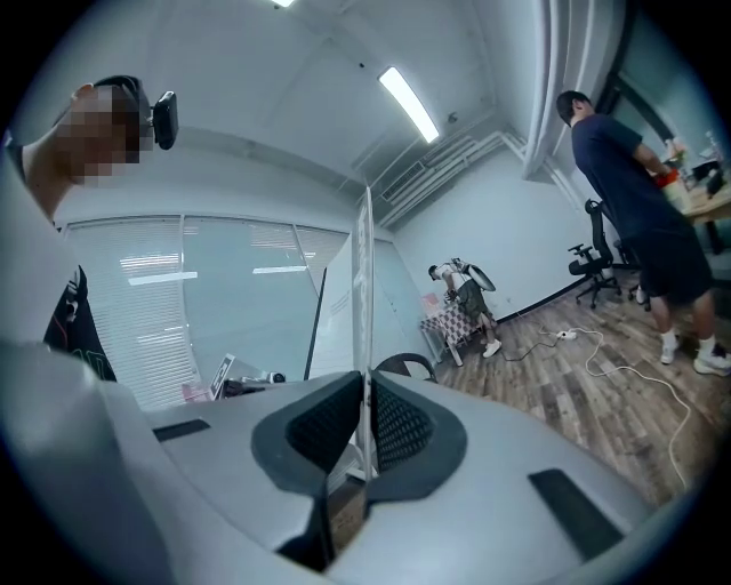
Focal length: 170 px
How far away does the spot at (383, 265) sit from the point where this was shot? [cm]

270.6 cm

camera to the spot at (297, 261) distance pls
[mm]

1600 mm

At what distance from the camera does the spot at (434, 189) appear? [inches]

109.0 in

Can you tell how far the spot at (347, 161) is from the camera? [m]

2.308 m

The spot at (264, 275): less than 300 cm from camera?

yep

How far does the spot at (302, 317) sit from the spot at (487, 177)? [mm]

3565 mm

